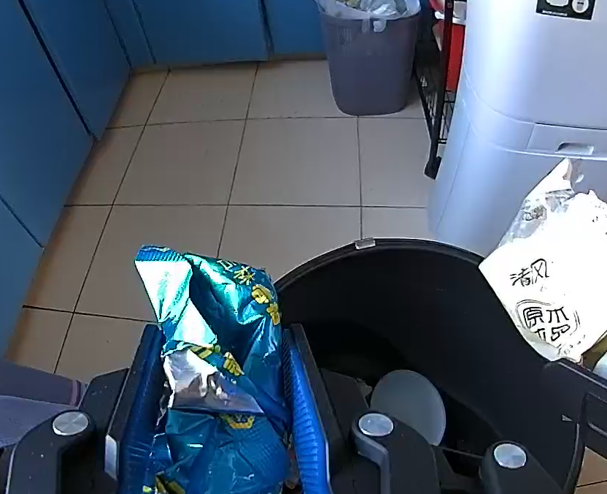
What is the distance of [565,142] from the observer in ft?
1.913

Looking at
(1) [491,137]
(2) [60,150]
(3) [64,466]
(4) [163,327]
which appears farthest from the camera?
(2) [60,150]

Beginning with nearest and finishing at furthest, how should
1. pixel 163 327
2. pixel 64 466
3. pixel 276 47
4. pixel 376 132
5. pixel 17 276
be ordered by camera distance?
pixel 64 466
pixel 163 327
pixel 17 276
pixel 376 132
pixel 276 47

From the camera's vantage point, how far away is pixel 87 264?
0.932 metres

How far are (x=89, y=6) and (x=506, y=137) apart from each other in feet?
3.549

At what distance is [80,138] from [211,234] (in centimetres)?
45.9

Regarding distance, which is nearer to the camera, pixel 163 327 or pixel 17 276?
pixel 163 327

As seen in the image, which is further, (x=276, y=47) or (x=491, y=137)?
(x=276, y=47)

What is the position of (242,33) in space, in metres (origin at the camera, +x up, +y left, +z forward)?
(0.619, 0.159, 1.196)

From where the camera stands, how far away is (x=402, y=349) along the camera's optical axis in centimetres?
38.0

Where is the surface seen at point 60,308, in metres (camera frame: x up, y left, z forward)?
(-0.139, 0.520, 0.868)

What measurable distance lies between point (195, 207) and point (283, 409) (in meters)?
0.950

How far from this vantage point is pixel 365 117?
1146 millimetres

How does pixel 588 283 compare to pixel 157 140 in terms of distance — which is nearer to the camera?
pixel 588 283

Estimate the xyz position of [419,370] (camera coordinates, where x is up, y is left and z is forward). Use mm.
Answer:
(-114, -112, 402)

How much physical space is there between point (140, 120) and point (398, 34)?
755 mm

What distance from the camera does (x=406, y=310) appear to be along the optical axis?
0.326 m

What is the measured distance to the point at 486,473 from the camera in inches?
2.73

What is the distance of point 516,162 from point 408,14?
1.587 feet

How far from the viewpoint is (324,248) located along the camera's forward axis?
3.041 ft

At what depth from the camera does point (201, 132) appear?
1.153 metres

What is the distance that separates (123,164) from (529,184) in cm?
95.9

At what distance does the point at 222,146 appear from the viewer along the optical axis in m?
1.120
